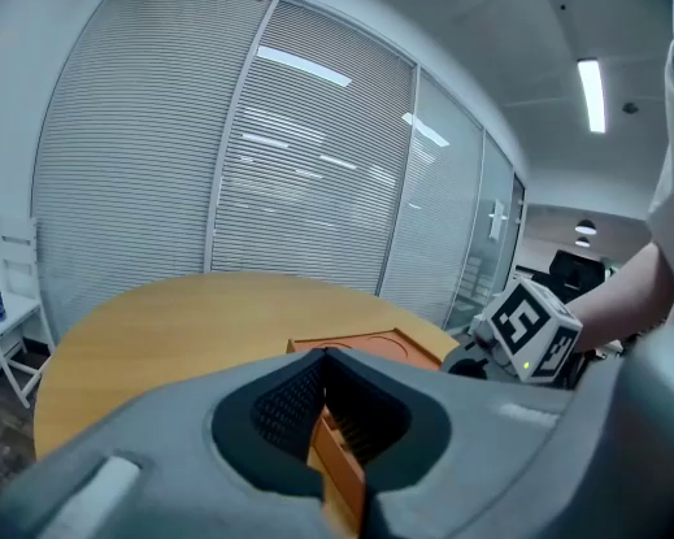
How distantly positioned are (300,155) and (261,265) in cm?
62.4

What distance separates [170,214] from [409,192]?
4.846 ft

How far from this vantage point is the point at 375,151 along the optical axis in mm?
1109

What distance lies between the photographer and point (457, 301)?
7.040 feet

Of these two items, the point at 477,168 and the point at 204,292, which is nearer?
the point at 204,292

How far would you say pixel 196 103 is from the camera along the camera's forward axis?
1.988ft

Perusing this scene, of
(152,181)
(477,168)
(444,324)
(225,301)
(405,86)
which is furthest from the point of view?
(444,324)

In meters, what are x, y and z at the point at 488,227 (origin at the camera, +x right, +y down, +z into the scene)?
(1.922, -0.491, 2.094)

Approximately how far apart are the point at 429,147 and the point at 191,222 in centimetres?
169.1

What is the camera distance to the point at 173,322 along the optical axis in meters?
0.374

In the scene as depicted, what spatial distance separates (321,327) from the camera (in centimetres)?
53.6

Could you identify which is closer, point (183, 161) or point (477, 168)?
point (183, 161)

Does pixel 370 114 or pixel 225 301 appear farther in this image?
pixel 370 114

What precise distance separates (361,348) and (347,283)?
94.5 centimetres

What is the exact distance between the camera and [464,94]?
1.354 meters

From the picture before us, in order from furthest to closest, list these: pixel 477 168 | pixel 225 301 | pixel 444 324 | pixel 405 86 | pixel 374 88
pixel 444 324 > pixel 477 168 > pixel 405 86 > pixel 374 88 > pixel 225 301

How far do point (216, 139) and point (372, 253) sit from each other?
3.696ft

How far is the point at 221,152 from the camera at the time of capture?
2.387ft

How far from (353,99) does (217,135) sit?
0.817m

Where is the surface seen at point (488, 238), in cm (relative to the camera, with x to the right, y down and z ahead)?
(196.2, -36.9, 215.6)

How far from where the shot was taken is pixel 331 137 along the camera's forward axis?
958 mm

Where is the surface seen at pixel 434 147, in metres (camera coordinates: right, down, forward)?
(0.801, -0.976, 1.325)

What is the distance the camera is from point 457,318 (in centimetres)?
228.2
